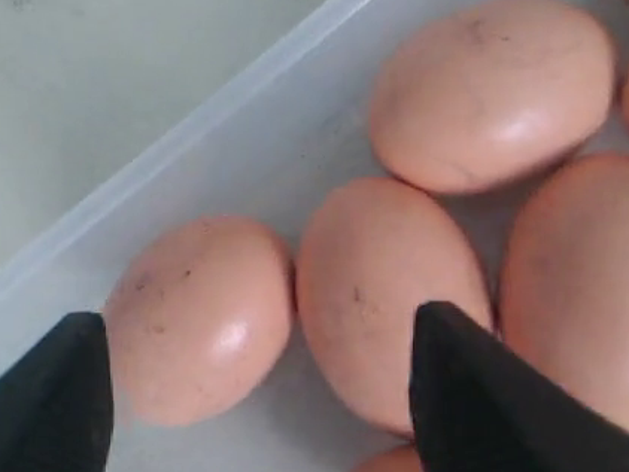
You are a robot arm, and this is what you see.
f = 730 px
Need the left-right offset of the brown egg located at (611, 279) wrt the fingertips. Measure in cm. Roughly is fine. Don't use digits.
Right by seven centimetres.
From where the fingers are now, what move reaches the box located at (276, 140)? Give all three directions. Measure in cm. Roughly is fine. Don't use digits.
Right by one centimetre, up by zero centimetres, forward by eleven centimetres.
Would the gripper still be short of the brown egg located at (611, 279) after advancing 5.4 centimetres in the direction it points? Return a boolean.
False
